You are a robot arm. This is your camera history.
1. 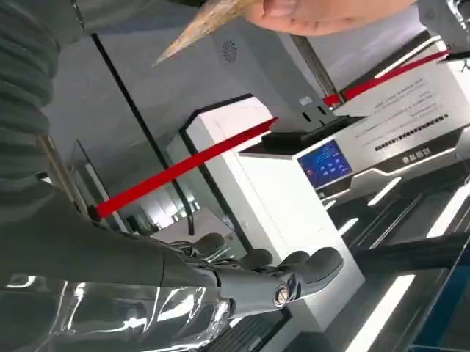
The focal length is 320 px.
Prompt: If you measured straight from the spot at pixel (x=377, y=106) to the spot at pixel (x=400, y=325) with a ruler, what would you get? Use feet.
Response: 14.9

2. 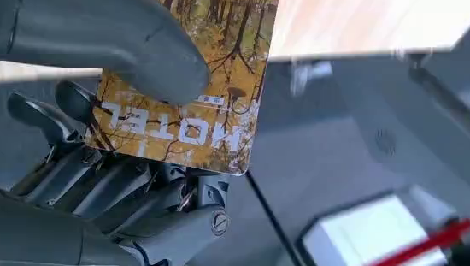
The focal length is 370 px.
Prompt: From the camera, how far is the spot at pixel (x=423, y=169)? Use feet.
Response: 4.0

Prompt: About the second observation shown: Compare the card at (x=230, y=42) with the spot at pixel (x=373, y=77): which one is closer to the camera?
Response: card at (x=230, y=42)

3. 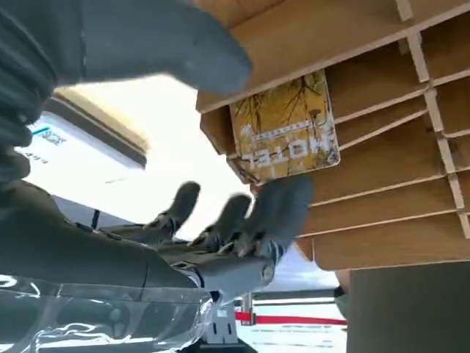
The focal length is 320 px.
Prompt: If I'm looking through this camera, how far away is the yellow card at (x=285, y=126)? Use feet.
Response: 0.5

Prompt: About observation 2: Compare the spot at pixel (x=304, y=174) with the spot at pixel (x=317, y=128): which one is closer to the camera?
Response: spot at pixel (x=317, y=128)

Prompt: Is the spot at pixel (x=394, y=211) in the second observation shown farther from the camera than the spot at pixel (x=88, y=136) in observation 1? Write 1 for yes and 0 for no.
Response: 1

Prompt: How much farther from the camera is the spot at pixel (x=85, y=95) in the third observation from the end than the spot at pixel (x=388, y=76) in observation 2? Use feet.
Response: 2.3

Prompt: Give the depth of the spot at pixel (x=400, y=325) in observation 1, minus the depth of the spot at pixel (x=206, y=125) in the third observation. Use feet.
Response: 7.5

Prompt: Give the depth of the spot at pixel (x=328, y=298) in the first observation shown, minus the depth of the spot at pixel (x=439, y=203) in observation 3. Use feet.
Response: 10.2

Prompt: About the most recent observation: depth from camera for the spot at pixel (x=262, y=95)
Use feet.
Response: 0.5

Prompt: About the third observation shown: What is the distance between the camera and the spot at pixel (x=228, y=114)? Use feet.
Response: 0.6

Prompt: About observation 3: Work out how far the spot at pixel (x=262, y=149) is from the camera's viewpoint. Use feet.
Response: 0.5

